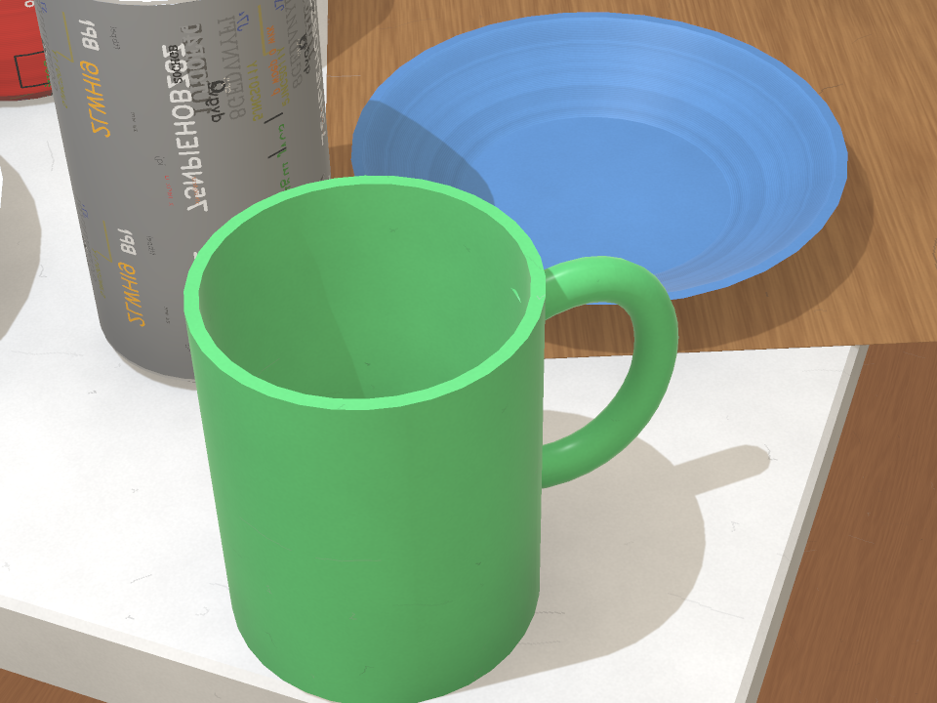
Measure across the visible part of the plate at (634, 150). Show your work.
Actual size ≈ 14.1 cm
Endpoints: (377, 89), (839, 199)
Apparent size = √((839 - 377)² + (199 - 89)²) = 475 px
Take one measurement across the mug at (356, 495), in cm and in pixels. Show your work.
Actual size ≈ 11.5 cm
Endpoints: (280, 677), (482, 200)
Apparent size = √((482 - 280)² + (677 - 200)²) = 518 px
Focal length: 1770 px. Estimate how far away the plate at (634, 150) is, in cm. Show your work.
Distance = focal length × actual size / apparent size = 1770 × 14.1 / 475 = 52.5 cm
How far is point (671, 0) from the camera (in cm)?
60.7
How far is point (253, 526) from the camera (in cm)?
36.5
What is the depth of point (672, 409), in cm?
45.9
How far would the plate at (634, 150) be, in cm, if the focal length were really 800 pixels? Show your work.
Distance = focal length × actual size / apparent size = 800 × 14.1 / 475 = 23.7 cm
